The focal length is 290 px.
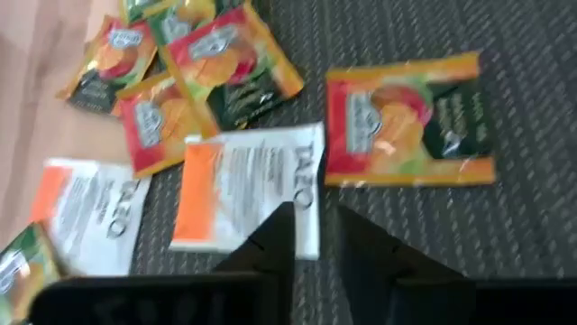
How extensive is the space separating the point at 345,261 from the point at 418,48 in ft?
0.428

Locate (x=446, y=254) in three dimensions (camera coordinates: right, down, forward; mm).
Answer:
(69, 39, 129)

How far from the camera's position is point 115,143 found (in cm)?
19.2

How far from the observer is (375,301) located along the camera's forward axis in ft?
0.222

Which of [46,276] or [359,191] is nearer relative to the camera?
[359,191]

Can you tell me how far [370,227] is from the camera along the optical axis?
0.085 metres

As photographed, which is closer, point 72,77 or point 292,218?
point 292,218

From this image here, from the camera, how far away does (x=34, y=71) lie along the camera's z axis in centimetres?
23.4

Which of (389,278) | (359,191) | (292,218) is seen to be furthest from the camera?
(359,191)

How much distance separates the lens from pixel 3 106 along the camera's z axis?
0.752ft

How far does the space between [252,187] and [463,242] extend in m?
0.102

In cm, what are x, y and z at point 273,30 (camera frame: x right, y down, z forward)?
(-1.1, -8.7, 18.7)

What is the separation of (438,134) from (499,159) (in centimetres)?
2.9

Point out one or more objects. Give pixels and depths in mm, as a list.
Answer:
- white-and-orange sachet (248,184): 154 mm
- mango sachet (407,119): 149 mm

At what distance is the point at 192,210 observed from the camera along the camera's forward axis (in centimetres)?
15.9

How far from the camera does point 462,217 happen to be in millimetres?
132

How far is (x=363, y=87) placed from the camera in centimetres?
16.0

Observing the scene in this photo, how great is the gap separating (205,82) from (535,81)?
6.95 inches
